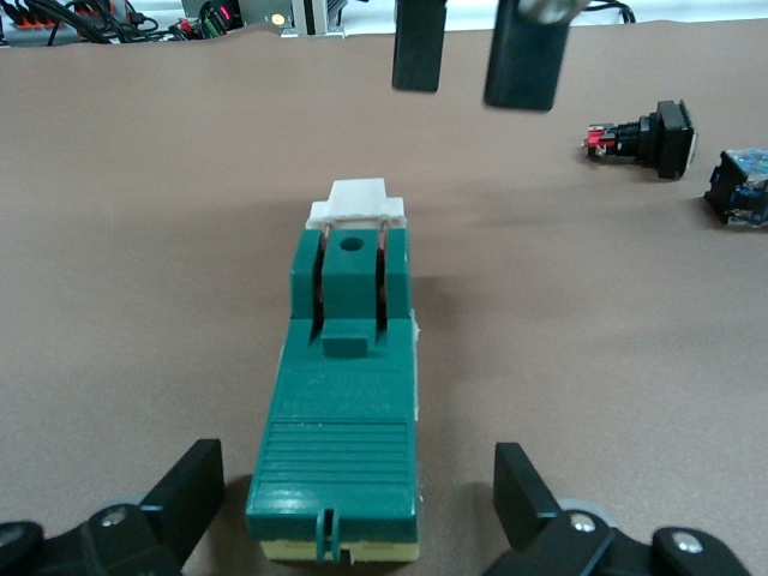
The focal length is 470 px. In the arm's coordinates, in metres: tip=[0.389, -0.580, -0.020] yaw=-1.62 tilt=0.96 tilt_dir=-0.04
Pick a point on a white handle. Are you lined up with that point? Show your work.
White handle: pixel (357, 208)
Spot straight below the gripper: (358, 469)
Offset right in the image: about 0.000 m
Offset up in the image: about 0.080 m
Image right, in the arm's axes = (cos(yaw), sin(yaw)) = (cos(-1.62), sin(-1.62)) = (-0.049, -0.999)
Image up, in the arm's axes = (-sin(yaw), cos(yaw)) = (0.999, -0.049)
Move = offset right * image right + offset up * image up = 0.000 * (-0.049, -0.999) + 0.080 * (0.999, -0.049) = (0.080, -0.004) m
New position = tip + move = (0.389, -0.580) + (0.080, -0.004) = (0.469, -0.584) m
Length of the move = sqrt(0.080^2 + (-0.004)^2) = 0.080 m
Lined up (within 0.02 m)? 0.080 >= 0.02, so no
